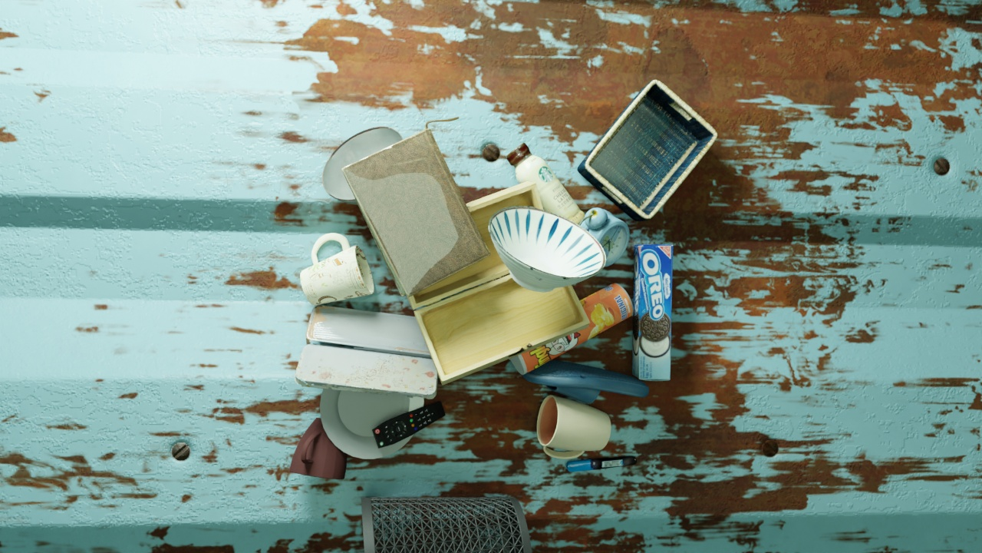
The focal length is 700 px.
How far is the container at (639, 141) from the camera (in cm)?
116.1
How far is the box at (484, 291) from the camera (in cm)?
110.0
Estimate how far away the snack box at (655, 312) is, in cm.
117.9
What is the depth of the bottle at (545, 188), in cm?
115.7
